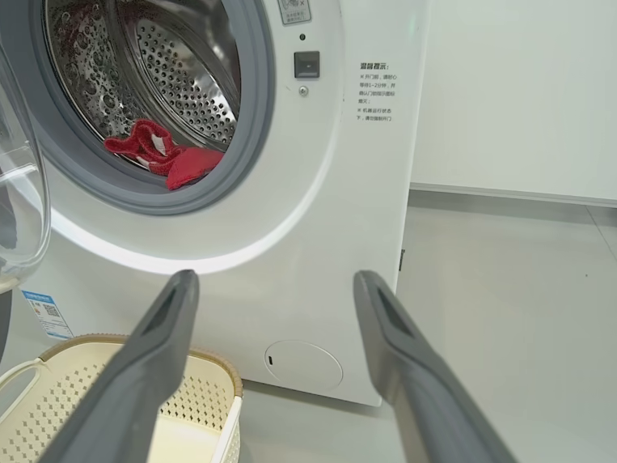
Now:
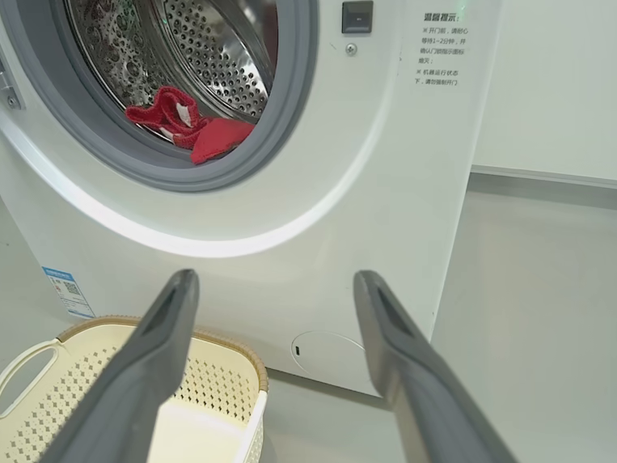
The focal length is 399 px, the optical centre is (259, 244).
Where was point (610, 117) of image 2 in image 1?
[549, 138]
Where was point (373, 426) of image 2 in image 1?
[347, 430]
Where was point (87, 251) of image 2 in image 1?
[67, 273]
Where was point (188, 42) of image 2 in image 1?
[161, 75]
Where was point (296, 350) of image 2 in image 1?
[269, 359]
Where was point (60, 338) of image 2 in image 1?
[42, 358]
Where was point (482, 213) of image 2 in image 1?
[439, 228]
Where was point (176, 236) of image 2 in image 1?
[153, 257]
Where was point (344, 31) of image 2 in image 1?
[297, 76]
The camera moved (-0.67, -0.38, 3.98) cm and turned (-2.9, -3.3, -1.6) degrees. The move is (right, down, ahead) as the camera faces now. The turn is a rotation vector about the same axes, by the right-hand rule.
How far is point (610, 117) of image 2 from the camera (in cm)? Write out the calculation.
In image 1: (549, 138)
Lens distortion: too large to triangulate
Depth by eye ≈ 72.6 cm
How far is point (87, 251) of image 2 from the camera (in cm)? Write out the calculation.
In image 1: (67, 273)
Lens distortion: small
With the camera's turn undone = (67, 273) rotated by (2.9, 3.3, 1.6) degrees = (94, 247)
Parallax in x = 94 − 87 = 7 px, too small to triangulate
Depth by eye ≈ 54.0 cm
